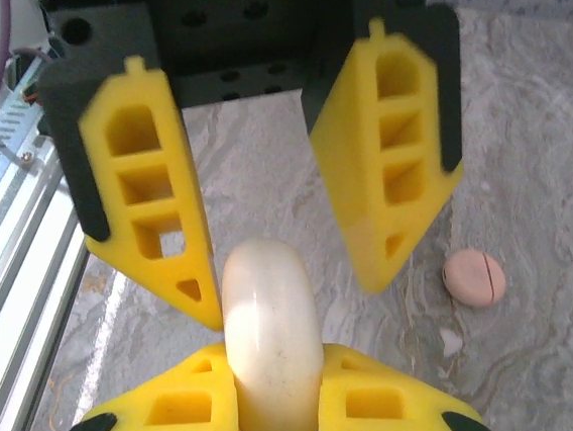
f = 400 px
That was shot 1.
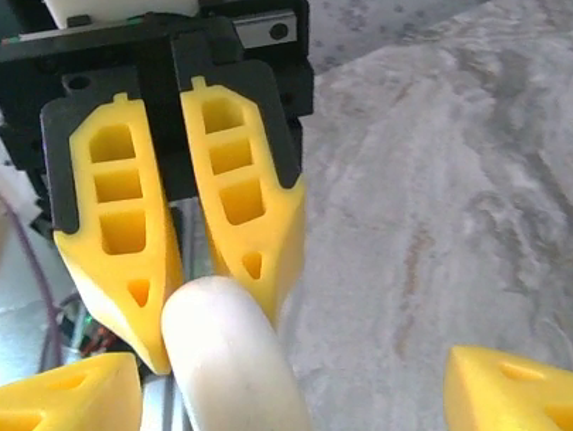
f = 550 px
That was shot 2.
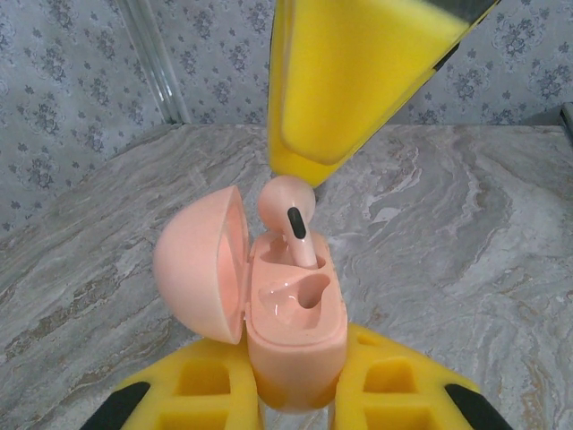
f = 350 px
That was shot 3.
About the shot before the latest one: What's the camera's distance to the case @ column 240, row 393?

about 10.0 centimeters

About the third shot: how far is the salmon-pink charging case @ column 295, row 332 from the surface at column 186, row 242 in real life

about 2.6 centimeters

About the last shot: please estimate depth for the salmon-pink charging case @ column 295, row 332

about 6.4 centimeters

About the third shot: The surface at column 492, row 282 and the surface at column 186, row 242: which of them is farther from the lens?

the surface at column 492, row 282

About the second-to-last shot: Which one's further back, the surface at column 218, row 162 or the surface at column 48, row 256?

the surface at column 48, row 256

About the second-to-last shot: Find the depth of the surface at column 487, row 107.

about 53.8 centimeters

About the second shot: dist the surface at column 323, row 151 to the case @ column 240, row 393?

about 50.5 centimeters

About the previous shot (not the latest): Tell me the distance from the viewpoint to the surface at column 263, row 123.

about 14.2 centimeters

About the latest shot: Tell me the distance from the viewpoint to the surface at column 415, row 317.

about 28.4 centimeters

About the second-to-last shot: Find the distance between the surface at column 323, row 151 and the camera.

about 59.3 centimeters

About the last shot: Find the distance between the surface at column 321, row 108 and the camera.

about 7.4 centimeters

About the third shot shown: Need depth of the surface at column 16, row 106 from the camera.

about 51.0 centimeters

